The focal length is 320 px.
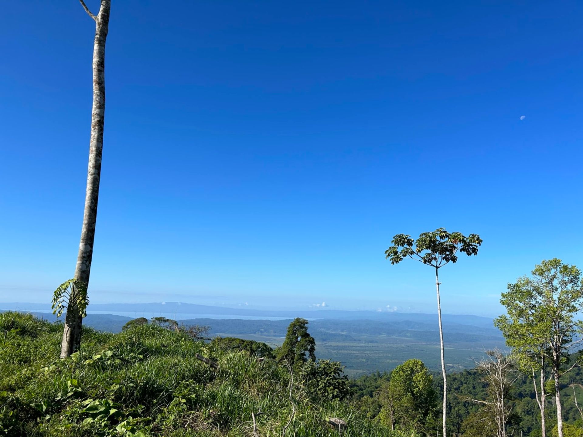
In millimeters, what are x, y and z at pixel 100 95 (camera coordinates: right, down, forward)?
(-4349, -2790, 7207)

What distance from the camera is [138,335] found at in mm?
8367

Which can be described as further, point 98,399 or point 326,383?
point 326,383

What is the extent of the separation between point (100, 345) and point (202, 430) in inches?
166

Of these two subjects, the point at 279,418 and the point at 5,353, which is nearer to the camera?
the point at 279,418

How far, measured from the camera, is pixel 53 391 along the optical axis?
4152 millimetres

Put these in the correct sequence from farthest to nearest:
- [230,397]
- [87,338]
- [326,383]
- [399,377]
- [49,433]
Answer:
[399,377], [326,383], [87,338], [230,397], [49,433]

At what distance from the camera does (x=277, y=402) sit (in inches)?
195

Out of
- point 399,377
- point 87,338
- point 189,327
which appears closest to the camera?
point 87,338

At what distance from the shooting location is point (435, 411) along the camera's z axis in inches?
2051

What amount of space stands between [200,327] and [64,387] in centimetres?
2907

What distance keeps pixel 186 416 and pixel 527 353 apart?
2962cm

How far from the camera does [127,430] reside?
145 inches

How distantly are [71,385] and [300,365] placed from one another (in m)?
21.8

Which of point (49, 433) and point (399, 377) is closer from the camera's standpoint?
point (49, 433)

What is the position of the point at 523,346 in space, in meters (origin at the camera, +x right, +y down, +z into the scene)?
(17.77, 9.78, 24.25)

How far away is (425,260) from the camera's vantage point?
24703 mm

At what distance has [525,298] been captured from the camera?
966 inches

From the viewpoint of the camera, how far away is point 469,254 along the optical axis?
2317 cm

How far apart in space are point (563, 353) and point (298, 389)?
93.1 feet

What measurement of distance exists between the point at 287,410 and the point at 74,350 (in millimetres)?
4377

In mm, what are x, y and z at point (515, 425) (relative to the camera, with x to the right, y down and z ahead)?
(41035, 38082, 58219)

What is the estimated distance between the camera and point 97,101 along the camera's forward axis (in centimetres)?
719
